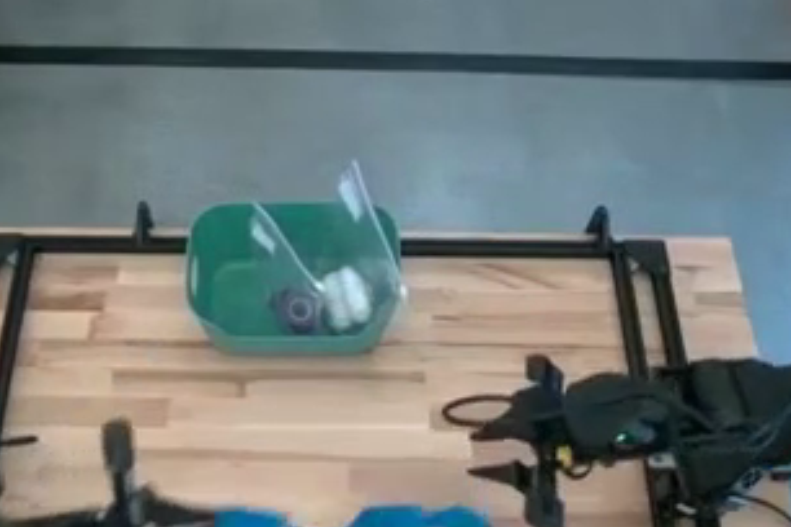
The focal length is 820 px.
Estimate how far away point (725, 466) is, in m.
0.894
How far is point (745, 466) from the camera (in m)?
0.891
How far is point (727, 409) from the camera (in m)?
0.704
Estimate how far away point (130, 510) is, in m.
0.607
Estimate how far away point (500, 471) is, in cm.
83.9
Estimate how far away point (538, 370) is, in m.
0.843
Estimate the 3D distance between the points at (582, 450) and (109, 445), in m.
0.448
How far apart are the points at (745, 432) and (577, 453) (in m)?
0.146
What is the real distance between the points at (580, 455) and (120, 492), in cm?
43.6
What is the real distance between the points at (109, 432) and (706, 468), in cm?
66.7
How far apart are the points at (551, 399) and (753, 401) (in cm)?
17.0
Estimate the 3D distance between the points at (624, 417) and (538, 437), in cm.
8.8
